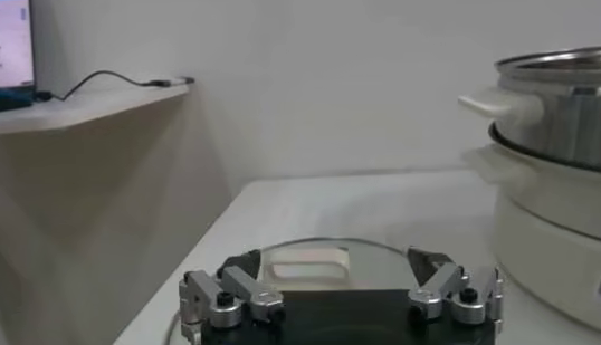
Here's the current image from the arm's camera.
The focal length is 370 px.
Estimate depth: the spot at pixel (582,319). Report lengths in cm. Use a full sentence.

The estimated depth of the spot at pixel (582,319) from the camera is 29.8 cm.

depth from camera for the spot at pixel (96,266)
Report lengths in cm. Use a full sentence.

Judging by eye, the spot at pixel (96,266) is 92.5 cm from the camera.

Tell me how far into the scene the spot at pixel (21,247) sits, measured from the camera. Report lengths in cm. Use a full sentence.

The depth of the spot at pixel (21,247) is 94.7 cm.

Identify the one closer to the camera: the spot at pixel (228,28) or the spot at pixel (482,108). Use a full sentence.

Comparing the spot at pixel (228,28) and the spot at pixel (482,108), the smaller distance from the camera belongs to the spot at pixel (482,108).

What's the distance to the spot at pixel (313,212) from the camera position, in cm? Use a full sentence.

The depth at the spot at pixel (313,212) is 59.9 cm.

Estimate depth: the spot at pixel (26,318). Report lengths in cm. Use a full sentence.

The spot at pixel (26,318) appears at a camera distance of 103.0 cm.

